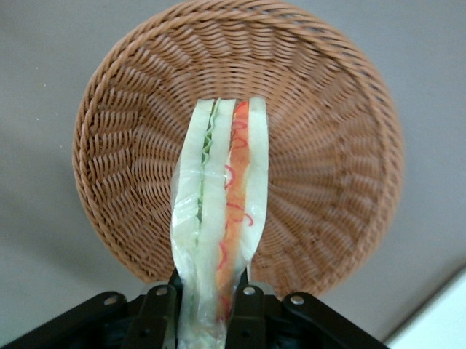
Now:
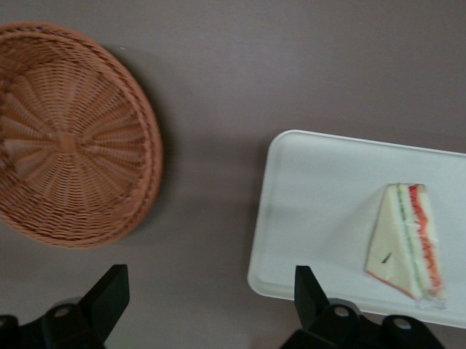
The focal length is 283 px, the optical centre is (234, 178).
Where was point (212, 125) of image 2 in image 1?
[414, 220]
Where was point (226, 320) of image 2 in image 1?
out of view
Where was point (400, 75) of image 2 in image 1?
out of view
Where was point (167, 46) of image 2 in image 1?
[423, 110]
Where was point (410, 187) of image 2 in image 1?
out of view
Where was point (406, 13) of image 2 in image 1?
out of view
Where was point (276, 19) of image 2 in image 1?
out of view
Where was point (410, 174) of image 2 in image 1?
out of view
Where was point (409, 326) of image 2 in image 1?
on the gripper
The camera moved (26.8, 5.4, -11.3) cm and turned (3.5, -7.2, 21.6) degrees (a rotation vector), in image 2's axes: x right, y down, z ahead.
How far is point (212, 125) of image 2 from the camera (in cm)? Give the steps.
Match in image 1: (414, 220)
Lens distortion: small
With the camera's turn undone = (414, 220) rotated by (-3.5, 7.2, -21.6) degrees = (475, 159)
Disparity in x = 475 - 212 = 263 px
Pixels from centre = 475 - 234 = 241 px
Depth = (focal length * move right - pixels from centre * move ahead) / disparity = (283 * 26.8 - 241 * (-11.3)) / 263 = (7584.4 - (-2723.3)) / 263 = 10307.7 / 263 = 39.2 cm
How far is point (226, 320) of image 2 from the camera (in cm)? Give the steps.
Match in image 1: out of view, so can't triangulate
Depth: about 48.2 cm
